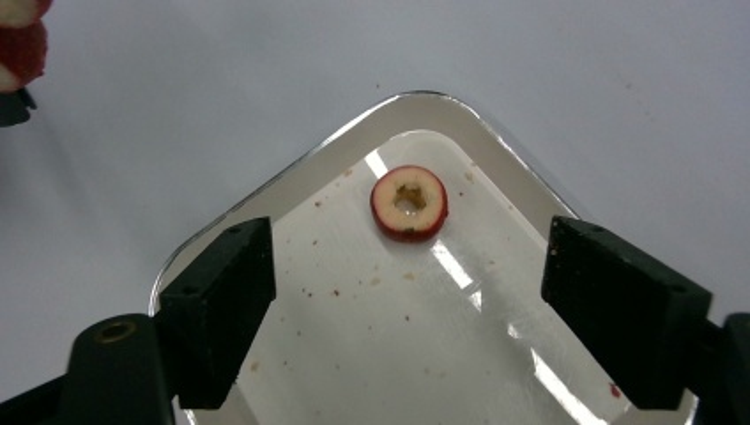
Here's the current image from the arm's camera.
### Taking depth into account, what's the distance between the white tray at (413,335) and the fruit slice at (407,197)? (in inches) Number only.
2.1

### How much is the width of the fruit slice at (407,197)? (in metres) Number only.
0.028

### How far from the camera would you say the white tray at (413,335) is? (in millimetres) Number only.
145

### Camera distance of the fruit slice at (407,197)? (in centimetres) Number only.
14.7

